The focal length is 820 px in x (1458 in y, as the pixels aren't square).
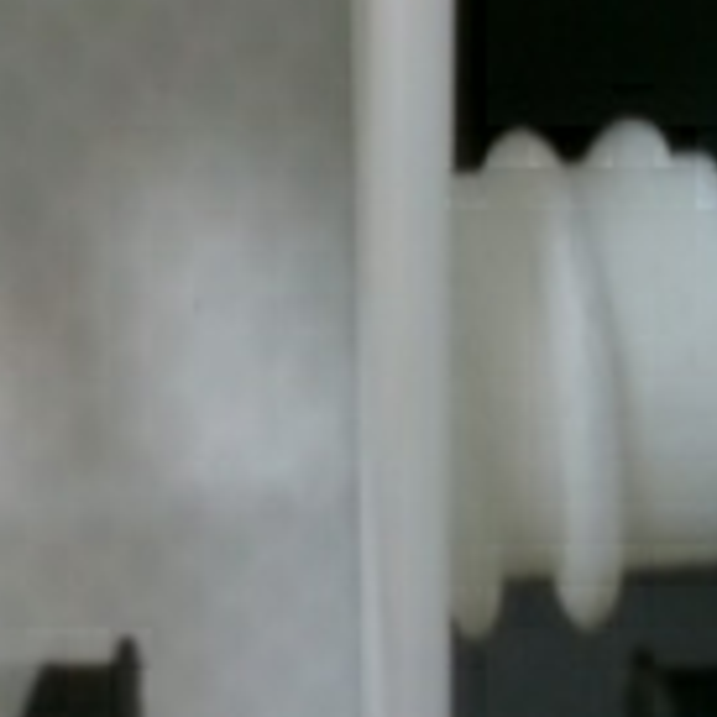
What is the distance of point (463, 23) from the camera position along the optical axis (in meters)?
0.10

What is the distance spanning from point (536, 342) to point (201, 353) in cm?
4.9

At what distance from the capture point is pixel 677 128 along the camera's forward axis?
0.10 metres

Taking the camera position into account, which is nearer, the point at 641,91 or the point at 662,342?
the point at 662,342

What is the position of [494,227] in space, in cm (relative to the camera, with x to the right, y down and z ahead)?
(1.1, -0.6, 6.6)

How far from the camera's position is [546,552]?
0.223ft

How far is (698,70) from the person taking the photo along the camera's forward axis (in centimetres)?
10.0

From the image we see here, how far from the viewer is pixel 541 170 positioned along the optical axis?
6.9 cm

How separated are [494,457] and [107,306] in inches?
2.09

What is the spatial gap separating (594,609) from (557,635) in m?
0.05

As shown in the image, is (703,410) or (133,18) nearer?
(703,410)

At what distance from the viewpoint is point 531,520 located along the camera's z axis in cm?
6.7

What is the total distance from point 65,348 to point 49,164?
0.042 feet

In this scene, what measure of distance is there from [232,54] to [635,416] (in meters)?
0.05

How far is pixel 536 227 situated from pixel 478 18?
3.6 cm

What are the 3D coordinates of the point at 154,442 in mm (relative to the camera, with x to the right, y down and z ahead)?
(-25, 6, 102)

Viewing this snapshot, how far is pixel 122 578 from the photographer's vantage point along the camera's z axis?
106mm

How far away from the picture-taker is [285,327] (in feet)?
0.33

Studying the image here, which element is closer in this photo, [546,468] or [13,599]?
[546,468]

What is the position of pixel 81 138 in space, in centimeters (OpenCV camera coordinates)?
(-3.2, -1.4, 9.4)

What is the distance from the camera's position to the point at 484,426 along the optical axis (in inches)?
2.55
